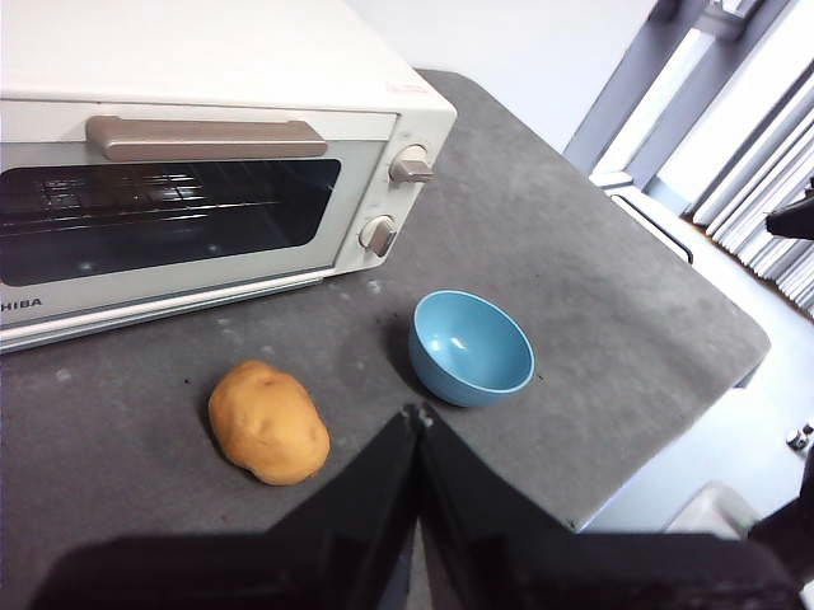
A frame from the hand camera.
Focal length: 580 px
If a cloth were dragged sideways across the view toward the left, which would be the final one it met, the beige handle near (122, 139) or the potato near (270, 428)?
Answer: the beige handle
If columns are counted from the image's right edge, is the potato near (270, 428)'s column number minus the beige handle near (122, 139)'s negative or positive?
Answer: negative
